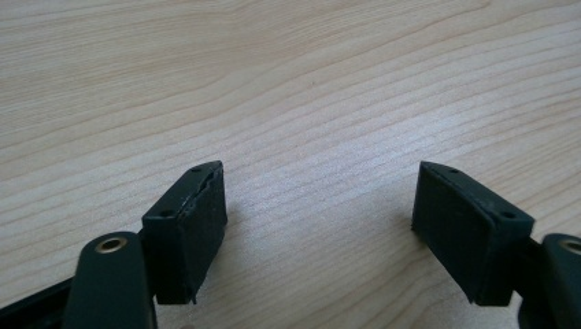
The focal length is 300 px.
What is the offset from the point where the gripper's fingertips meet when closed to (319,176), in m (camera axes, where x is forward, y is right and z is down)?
(0.002, 0.002, -0.003)

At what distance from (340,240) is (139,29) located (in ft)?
0.497

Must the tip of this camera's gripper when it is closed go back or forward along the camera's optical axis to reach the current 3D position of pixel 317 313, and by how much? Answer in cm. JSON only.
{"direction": "back", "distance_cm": 2.2}

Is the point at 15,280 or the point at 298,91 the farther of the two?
the point at 298,91

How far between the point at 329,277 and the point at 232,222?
38 mm

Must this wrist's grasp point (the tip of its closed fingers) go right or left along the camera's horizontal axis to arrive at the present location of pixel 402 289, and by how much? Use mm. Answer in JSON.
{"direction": "right", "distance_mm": 26}

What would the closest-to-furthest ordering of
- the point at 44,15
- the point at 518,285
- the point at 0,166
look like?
the point at 518,285
the point at 0,166
the point at 44,15

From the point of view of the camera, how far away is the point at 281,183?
0.114 meters

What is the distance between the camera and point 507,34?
156 mm

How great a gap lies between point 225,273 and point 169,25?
0.448 ft

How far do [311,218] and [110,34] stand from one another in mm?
146

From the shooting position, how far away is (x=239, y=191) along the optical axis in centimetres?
11.2

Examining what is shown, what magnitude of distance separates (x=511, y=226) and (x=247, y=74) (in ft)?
0.390

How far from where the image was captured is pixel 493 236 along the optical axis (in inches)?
2.48

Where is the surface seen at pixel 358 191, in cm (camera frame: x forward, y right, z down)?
(11.2, 2.5, 1.0)

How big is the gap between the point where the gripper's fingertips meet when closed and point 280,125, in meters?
0.031

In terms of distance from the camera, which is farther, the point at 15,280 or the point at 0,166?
the point at 0,166

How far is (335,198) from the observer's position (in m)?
0.110

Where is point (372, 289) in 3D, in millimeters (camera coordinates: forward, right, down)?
(95, 26, 40)

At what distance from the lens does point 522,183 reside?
0.371 feet

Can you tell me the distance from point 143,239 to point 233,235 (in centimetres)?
4.1

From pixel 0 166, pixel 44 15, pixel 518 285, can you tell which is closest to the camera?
pixel 518 285

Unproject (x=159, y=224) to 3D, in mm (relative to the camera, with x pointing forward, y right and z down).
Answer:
(63, -28, 13)

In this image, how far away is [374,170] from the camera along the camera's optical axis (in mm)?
116

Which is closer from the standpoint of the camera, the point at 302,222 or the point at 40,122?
the point at 302,222

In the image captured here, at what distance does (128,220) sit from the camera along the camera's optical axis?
10.6 cm

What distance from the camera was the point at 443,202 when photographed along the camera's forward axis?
7.8cm
